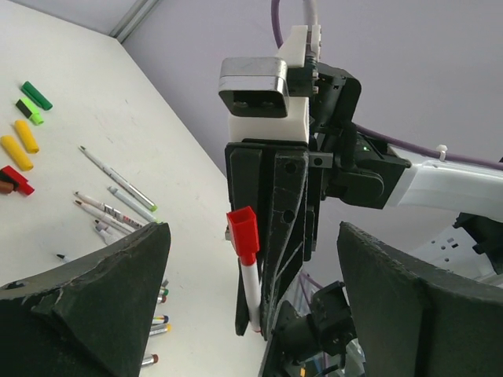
[request] In this picture, how far from the camera is the red cap located at [241, 220]? Report lengths in inches. Answer in a sentence.
[reply] The range from the camera to the red cap located at [241, 220] is 6 inches.
[request] Depth to the yellow cap located at [21, 127], please. Report lengths in inches. Answer in a sentence.
[reply] From where the picture was taken, the yellow cap located at [21, 127] is about 14 inches away.
